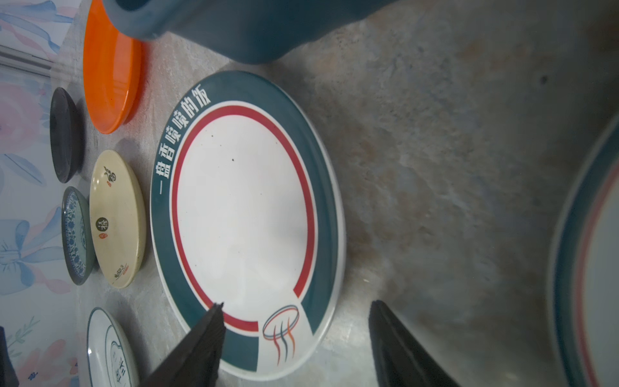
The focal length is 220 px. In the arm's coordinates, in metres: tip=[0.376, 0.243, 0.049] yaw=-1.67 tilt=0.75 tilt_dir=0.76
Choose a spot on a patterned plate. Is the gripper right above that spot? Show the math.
Patterned plate: at (248, 213)
Going straight down, the gripper lands at: (313, 298)
Offset right in the picture ≈ -0.056 m
Offset up in the picture ≈ 0.037 m
Picture right, in the arm's axes = (cos(yaw), sin(yaw)) = (cos(-1.67), sin(-1.67)) = (-0.099, -0.995)
Picture up, in the arm's axes = (-sin(yaw), cos(yaw)) = (0.995, -0.099)
Move = offset right × picture right + offset up × picture up = -0.056 × (-0.099, -0.995) + 0.037 × (0.995, -0.099) = (0.042, 0.052) m
New position = tip + move = (0.376, 0.243) + (0.042, 0.052) = (0.418, 0.295) m
Distance to move = √(0.042² + 0.052²) = 0.067 m
Lined up (within 0.02 m)? 0.067 ≥ 0.02, so no
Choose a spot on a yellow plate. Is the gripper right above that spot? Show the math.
Yellow plate: at (117, 202)
Going straight down, the gripper lands at: (313, 298)
Offset right in the picture ≈ -0.298 m
Offset up in the picture ≈ 0.038 m
Picture right, in the arm's axes = (cos(yaw), sin(yaw)) = (cos(-1.67), sin(-1.67)) = (-0.099, -0.995)
Picture up, in the arm's axes = (-sin(yaw), cos(yaw)) = (0.995, -0.099)
Move = offset right × picture right + offset up × picture up = -0.298 × (-0.099, -0.995) + 0.038 × (0.995, -0.099) = (0.067, 0.293) m
New position = tip + move = (0.376, 0.243) + (0.067, 0.293) = (0.443, 0.536) m
Distance to move = √(0.067² + 0.293²) = 0.301 m
Lined up (within 0.02 m)? 0.301 ≥ 0.02, so no
